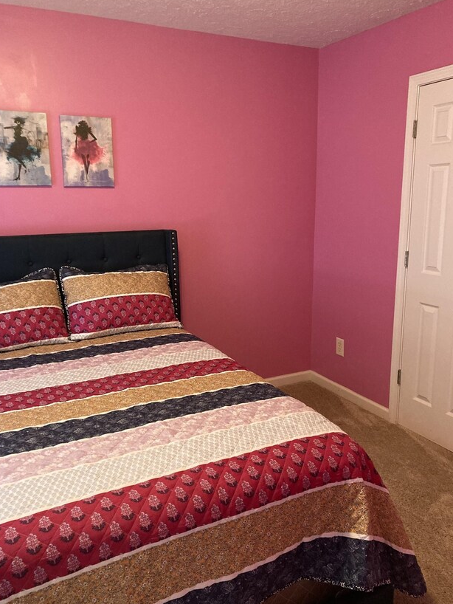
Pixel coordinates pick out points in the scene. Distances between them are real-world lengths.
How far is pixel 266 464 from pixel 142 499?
383 mm

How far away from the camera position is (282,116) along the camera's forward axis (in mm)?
3463

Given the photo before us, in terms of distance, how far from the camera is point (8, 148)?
9.00ft

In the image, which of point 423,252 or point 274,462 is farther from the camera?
point 423,252

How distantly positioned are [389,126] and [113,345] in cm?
206

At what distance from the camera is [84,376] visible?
2113 millimetres

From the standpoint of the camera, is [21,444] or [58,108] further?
[58,108]

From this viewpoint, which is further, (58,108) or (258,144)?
(258,144)

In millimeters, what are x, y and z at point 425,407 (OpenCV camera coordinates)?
(1181, 624, 3002)

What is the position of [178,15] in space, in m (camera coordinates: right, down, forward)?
(-0.27, -1.59, 2.79)

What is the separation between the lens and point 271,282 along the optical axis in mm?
3675

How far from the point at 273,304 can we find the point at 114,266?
4.08ft

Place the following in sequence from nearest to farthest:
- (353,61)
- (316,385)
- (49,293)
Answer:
1. (49,293)
2. (353,61)
3. (316,385)

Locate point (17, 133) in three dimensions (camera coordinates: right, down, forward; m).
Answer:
(-1.14, -0.92, 2.75)

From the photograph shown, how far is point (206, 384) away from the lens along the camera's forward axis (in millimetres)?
2022

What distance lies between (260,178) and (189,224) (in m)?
0.60

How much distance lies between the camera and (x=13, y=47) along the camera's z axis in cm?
266

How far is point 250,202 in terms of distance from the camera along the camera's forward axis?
3478 mm

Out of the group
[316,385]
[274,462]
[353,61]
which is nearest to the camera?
[274,462]

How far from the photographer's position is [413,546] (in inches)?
83.7

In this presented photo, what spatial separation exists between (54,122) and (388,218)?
2048 mm

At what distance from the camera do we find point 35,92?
2.75 metres

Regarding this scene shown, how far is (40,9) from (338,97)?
1.89 metres
